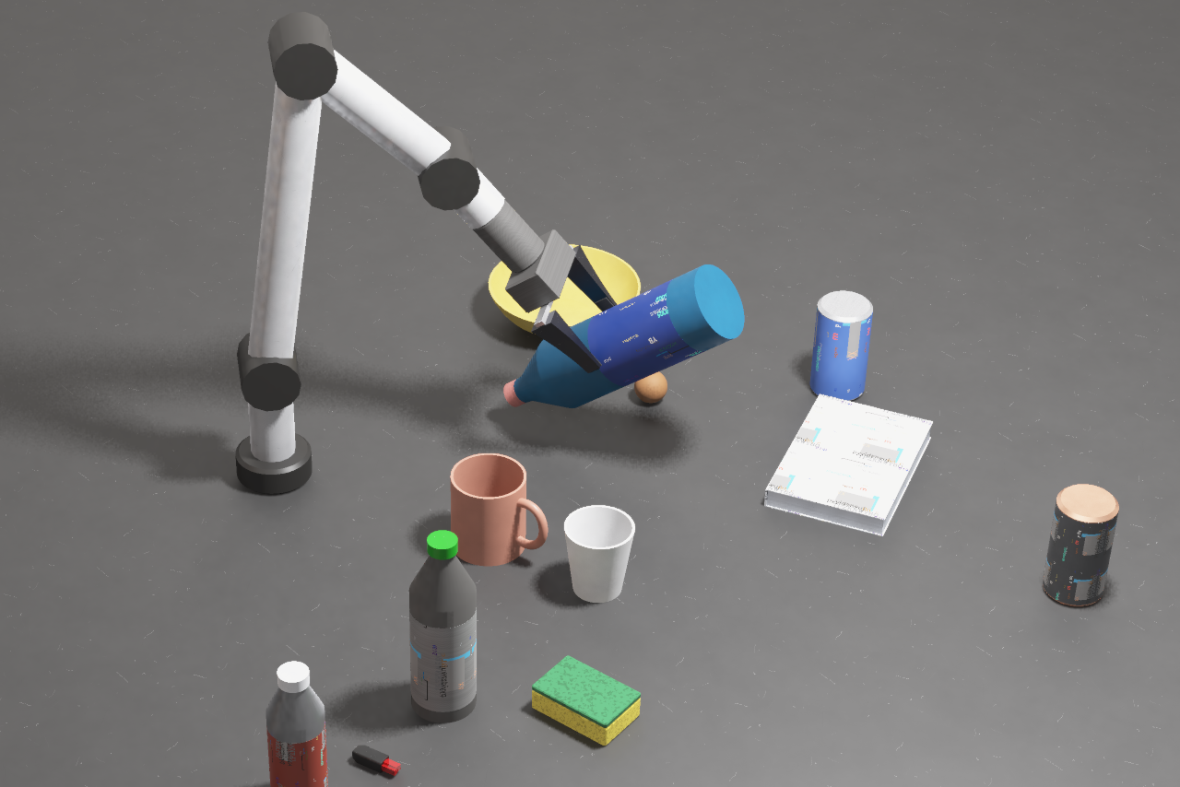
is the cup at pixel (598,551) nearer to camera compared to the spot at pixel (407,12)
Yes
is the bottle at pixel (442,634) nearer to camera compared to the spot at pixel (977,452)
Yes
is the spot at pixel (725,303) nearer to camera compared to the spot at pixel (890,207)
Yes
